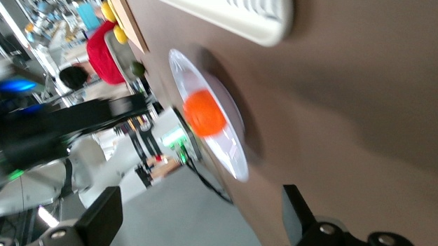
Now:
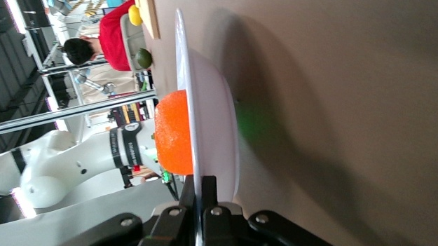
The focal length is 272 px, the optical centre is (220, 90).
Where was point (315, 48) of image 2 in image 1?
[231, 55]
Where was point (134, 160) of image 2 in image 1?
[154, 152]
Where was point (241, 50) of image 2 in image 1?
[205, 57]
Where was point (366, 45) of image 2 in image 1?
[242, 53]
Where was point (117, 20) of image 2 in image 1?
[101, 40]
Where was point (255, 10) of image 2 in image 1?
[205, 38]
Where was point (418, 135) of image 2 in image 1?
[263, 81]
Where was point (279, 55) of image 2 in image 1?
[221, 58]
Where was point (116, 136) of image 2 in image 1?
[136, 136]
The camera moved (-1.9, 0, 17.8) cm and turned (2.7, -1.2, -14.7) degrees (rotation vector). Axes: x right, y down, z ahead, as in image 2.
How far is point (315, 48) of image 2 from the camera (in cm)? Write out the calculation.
In image 1: (231, 55)
Lens distortion: small
With the camera's turn undone = (231, 55) rotated by (-2.7, 1.2, 14.7) degrees = (243, 72)
Disparity in x = 243 − 315 = -72 px
Pixels from centre = 243 − 220 = 23 px
Depth = (focal length × move right − pixels from centre × move ahead) ÷ disparity = (272 × (-1.9) − 23 × 17.8) ÷ (-72) = (-516.8 − 409.4) ÷ (-72) = -926.2 ÷ (-72) = 12.9 cm
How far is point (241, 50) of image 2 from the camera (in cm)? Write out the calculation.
In image 1: (205, 57)
Lens distortion: small
With the camera's turn undone = (205, 57) rotated by (-2.7, 1.2, 14.7) degrees = (218, 68)
Disparity in x = 218 − 241 = -23 px
Pixels from centre = 218 − 220 = -2 px
Depth = (focal length × move right − pixels from centre × move ahead) ÷ disparity = (272 × (-1.9) − (-2) × 17.8) ÷ (-23) = (-516.8 − (-35.6)) ÷ (-23) = -481.2 ÷ (-23) = 20.9 cm
